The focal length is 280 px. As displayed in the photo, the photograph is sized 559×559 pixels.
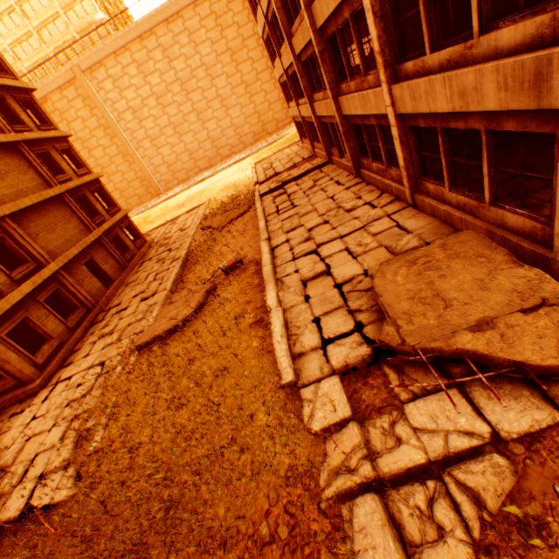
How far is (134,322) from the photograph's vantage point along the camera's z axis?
12.6 m

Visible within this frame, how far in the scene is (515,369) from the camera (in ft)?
12.4

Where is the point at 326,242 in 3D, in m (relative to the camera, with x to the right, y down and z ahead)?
(1.59, -1.26, 9.48)

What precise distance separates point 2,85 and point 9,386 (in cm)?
1700

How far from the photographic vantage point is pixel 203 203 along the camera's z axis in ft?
93.8

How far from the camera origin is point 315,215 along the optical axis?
1186 cm

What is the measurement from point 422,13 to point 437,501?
26.5ft

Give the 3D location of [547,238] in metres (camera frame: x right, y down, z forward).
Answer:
(4.66, -0.72, 4.87)

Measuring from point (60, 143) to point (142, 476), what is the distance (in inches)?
897

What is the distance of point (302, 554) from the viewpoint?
3805 millimetres

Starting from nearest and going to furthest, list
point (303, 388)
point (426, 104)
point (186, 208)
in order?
point (303, 388)
point (426, 104)
point (186, 208)

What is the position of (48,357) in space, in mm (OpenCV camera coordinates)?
(-10093, 3415, 12211)

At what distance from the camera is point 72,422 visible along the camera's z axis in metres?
8.14

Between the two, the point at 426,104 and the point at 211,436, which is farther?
the point at 426,104

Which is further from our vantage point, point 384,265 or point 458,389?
point 384,265

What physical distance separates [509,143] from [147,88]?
45.4 m

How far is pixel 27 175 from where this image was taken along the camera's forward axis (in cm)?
1551

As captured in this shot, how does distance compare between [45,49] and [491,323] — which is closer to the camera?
[491,323]

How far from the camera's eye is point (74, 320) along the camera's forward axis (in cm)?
1426

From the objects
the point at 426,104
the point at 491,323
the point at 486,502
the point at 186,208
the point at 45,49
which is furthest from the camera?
the point at 45,49

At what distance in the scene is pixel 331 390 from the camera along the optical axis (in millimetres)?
5023

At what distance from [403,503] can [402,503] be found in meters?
0.01

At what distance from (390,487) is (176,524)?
3874 millimetres
